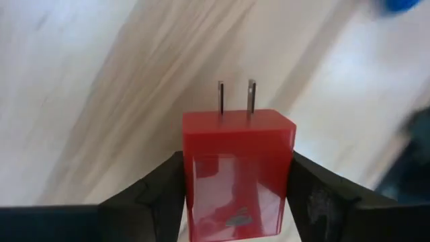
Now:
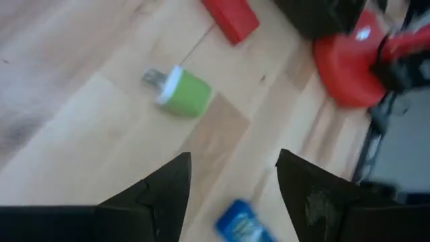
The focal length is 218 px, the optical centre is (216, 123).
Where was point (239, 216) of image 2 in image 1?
out of view
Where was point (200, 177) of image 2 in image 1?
out of view
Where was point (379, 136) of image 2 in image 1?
out of view
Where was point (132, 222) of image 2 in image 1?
on the gripper
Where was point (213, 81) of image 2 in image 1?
out of view
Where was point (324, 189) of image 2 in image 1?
on the gripper
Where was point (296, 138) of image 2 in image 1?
out of view
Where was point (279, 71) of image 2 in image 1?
out of view
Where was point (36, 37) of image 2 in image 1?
out of view
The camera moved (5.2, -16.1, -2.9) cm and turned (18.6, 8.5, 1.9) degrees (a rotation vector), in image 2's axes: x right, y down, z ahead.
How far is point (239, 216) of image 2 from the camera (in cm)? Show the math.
Match in image 1: out of view, so can't triangulate
Depth by eye ~ 20.6 cm
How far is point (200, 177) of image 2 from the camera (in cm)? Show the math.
Match in image 1: out of view, so can't triangulate
Depth by eye ~ 19.7 cm
